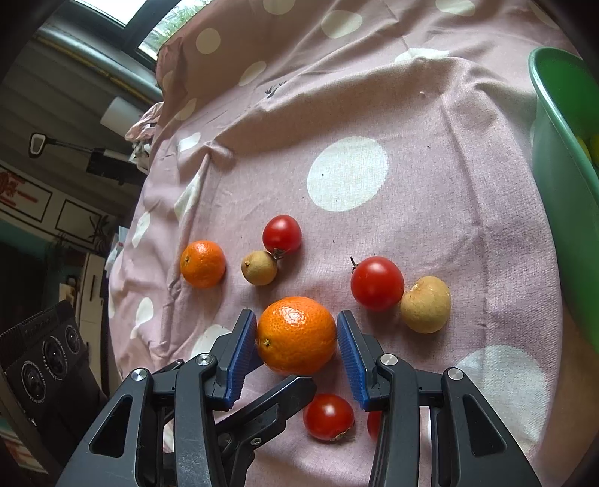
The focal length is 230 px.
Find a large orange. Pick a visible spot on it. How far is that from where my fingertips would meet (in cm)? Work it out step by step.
Where the fingertips would meet: pixel (300, 320), depth ≈ 12.9 cm
Large orange: pixel (296, 333), depth ≈ 9.7 cm
Forward = object depth − fingertip depth = 9.7 − 12.9 = -3.2 cm
Right of the fingertips ≈ -0.2 cm
Down from the fingertips ≈ -0.3 cm
Distance = √(forward² + right² + down²) = √((-3.2)² + (-0.2)² + (-0.3)²) = 3.2 cm
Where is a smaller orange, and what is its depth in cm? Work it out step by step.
Location: (202, 264)
Opposite edges: (202, 240), (202, 288)
Size in the image = 288 − 240 = 48 px
Actual size ≈ 4.1 cm
Distance = focal length × actual size / size in the image = 230 × 4.1 / 48 = 19.6 cm
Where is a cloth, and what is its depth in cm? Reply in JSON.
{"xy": [379, 122], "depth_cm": 15.9}
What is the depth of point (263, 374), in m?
0.152
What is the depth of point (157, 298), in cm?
26.6
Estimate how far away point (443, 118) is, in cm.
11.9
